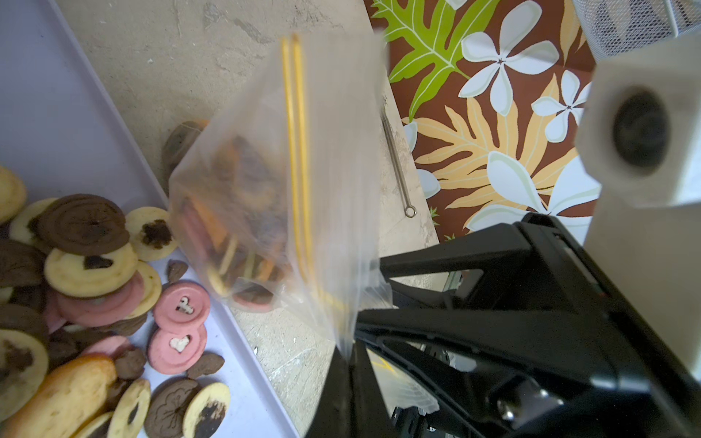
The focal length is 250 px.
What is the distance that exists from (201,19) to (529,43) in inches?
18.25

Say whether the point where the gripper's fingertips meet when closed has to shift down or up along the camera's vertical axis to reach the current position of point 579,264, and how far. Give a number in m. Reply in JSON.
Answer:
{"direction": "up", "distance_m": 0.032}

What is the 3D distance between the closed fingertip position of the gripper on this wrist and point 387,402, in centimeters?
28.2

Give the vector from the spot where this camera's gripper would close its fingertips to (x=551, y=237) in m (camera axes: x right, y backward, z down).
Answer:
(0.095, -0.019, -0.041)

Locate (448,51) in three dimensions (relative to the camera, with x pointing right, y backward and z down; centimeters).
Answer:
(18.6, -45.7, -28.8)

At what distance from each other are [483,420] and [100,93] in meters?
0.247

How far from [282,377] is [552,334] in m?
0.202

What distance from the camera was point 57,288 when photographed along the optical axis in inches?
4.14

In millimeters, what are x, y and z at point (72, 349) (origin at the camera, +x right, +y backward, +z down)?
(-125, -111, 57)

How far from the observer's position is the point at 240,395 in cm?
17.9

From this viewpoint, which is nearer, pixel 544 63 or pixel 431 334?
pixel 431 334

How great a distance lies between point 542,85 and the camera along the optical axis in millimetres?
400

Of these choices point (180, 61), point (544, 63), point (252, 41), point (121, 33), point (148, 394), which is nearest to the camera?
point (148, 394)

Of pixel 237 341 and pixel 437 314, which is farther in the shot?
pixel 237 341

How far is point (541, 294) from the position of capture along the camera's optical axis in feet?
0.328

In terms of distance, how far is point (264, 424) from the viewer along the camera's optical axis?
18.9 cm

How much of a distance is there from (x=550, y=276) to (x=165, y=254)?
20.0 cm

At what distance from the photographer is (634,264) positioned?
0.293 feet

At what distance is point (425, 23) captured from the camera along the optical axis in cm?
46.2

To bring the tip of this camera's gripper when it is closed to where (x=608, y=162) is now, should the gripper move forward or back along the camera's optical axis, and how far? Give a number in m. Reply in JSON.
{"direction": "back", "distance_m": 0.018}

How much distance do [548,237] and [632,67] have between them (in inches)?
2.73

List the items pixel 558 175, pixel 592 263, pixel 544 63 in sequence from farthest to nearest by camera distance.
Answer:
1. pixel 558 175
2. pixel 544 63
3. pixel 592 263

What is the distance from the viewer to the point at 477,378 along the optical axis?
0.106 m

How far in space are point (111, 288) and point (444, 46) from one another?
55.7cm

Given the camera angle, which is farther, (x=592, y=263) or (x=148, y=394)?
(x=148, y=394)

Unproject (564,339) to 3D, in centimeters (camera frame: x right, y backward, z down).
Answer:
(6.8, -7.7, 3.7)

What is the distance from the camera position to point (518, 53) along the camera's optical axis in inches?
15.88
